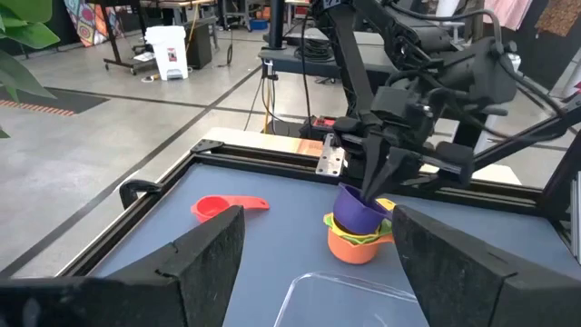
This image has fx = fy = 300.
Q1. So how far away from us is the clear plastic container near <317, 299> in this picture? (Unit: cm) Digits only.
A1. 39.2

